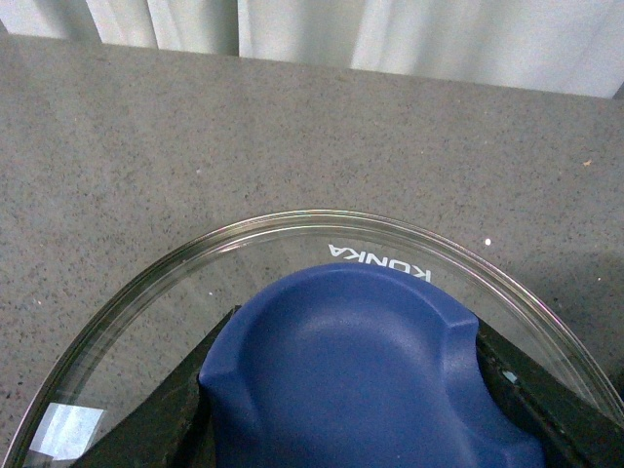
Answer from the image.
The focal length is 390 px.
**Question:** Work out how far point (203,167) is from the camera's viewpoint. In cm, please.
**Answer:** About 31.7 cm.

**Question:** What is the distance between point (468,347) and point (229,409), measured point to point? In cm, please.
**Answer:** About 4.7 cm.

**Question:** Does point (136,165) or point (229,409) sit farther from the camera?
**Answer:** Point (136,165).

**Question:** Point (222,376) further away than point (438,250)?
**Answer:** No.

**Question:** How far does point (222,376) sit from point (438,250)? In cm, please.
**Answer:** About 9.8 cm.

**Question:** Estimate how far from the lens point (131,240) is. In cm, please.
**Answer:** About 26.4 cm.

**Question:** Let me check the distance from point (131,240) to point (136,165). In cm, please.
**Answer:** About 8.4 cm.

